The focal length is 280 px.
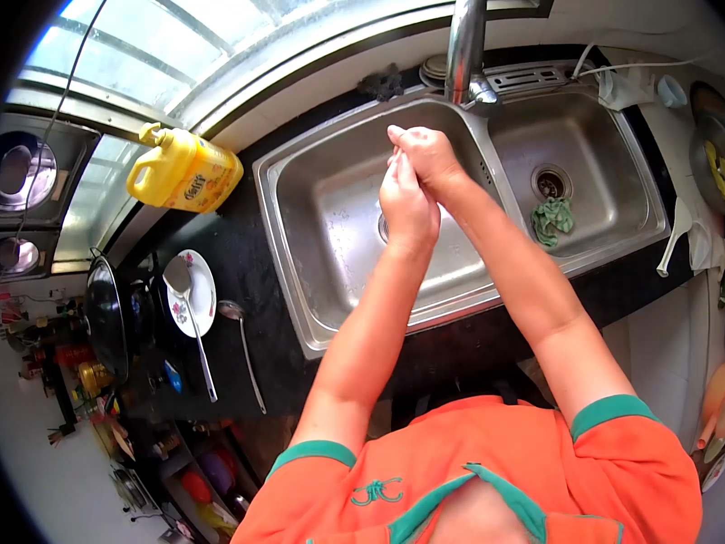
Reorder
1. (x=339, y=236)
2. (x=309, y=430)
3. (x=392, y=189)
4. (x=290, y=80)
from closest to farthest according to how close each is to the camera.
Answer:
(x=309, y=430), (x=392, y=189), (x=290, y=80), (x=339, y=236)

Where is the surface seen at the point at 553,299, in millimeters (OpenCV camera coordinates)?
(187, 26, 227)

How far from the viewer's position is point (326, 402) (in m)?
0.264

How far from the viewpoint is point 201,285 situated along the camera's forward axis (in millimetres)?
574

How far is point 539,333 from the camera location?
0.800 feet

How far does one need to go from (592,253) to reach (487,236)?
314mm

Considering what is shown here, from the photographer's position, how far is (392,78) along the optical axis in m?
0.430

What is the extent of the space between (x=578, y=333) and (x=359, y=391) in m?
0.232

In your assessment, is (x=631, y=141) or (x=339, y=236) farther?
(x=339, y=236)

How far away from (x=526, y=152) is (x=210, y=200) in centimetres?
71.0

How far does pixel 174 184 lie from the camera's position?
401 mm

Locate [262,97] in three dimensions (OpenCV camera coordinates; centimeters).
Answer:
(-19.4, -32.6, 42.5)

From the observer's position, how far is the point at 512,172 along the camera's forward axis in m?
0.547

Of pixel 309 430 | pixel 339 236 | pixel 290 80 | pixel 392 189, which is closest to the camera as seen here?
pixel 309 430

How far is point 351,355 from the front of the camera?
285 millimetres

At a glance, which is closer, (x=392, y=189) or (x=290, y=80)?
(x=392, y=189)

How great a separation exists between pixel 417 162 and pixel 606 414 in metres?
0.309

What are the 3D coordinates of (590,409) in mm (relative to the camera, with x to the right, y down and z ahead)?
(175, 106, 142)

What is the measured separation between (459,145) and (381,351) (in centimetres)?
48.2

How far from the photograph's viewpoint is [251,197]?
0.545 m

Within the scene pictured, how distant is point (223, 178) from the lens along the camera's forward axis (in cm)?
49.4

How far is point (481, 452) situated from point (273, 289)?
18.15 inches
